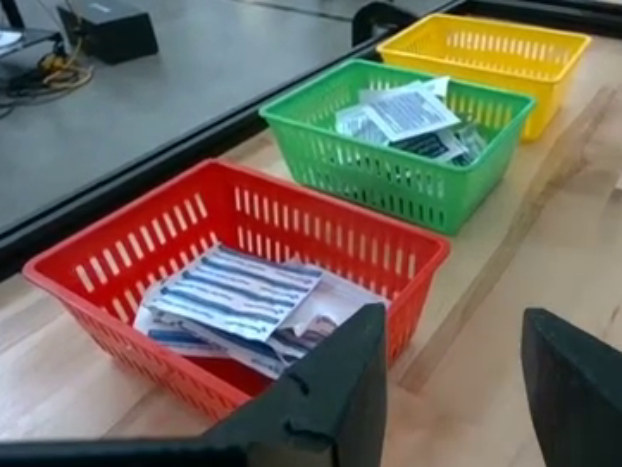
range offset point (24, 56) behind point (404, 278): 2864 millimetres.
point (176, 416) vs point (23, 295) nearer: Point (176, 416).
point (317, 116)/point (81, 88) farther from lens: Point (81, 88).
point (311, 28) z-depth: 3401 millimetres.
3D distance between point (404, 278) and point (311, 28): 3377 millimetres.
